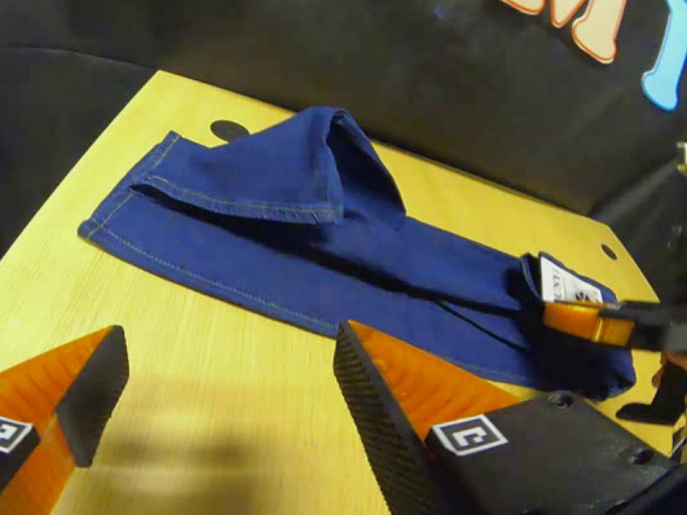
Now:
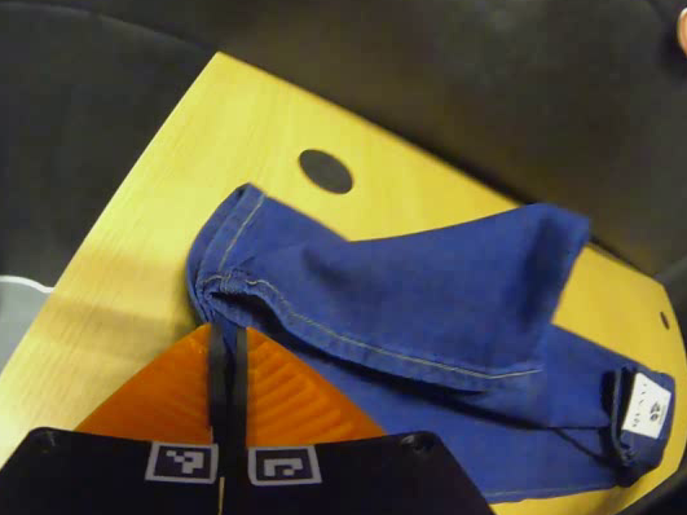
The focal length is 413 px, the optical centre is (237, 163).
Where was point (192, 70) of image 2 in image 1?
[139, 84]
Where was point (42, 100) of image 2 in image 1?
[40, 117]
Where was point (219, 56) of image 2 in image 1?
[159, 72]
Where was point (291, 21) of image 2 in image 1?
[200, 42]
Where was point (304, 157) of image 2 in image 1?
[214, 124]
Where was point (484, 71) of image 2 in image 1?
[341, 54]
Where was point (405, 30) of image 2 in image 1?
[276, 36]
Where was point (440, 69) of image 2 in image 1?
[308, 58]
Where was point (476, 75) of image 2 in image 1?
[336, 58]
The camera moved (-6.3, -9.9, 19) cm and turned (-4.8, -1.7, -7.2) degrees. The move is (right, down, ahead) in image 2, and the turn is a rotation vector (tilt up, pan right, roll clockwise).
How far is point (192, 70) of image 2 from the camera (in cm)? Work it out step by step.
Same point in image 1: (139, 84)
Lens distortion: too large to triangulate
Depth by eye: about 45.2 cm
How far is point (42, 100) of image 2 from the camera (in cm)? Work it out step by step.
Same point in image 1: (40, 117)
Lens distortion: too large to triangulate
Depth by eye: about 48.3 cm
